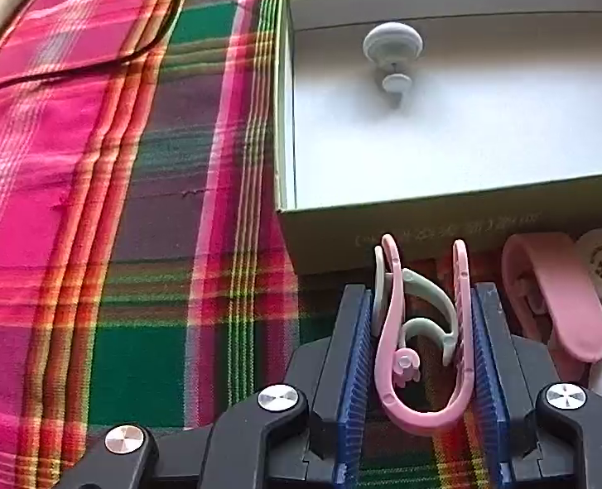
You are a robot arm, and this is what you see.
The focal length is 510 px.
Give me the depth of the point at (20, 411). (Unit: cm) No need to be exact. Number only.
16
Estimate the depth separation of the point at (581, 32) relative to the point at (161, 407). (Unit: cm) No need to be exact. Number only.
6
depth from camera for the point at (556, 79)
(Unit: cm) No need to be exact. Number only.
21
